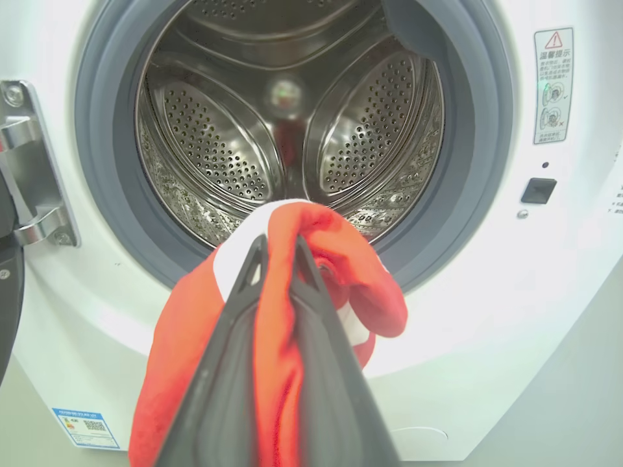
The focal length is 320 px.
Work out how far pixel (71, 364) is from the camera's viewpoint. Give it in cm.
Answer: 34.6 centimeters
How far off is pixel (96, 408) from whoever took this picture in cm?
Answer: 39.7 centimeters
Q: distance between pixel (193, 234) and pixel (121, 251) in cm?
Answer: 10.2 centimeters
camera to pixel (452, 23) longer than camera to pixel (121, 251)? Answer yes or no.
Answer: no
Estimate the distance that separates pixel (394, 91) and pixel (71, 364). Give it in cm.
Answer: 69.5 centimeters
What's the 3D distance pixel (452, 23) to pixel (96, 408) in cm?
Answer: 55.7 centimeters
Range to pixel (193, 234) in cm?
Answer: 38.5 centimeters
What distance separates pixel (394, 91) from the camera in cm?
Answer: 64.9 centimeters
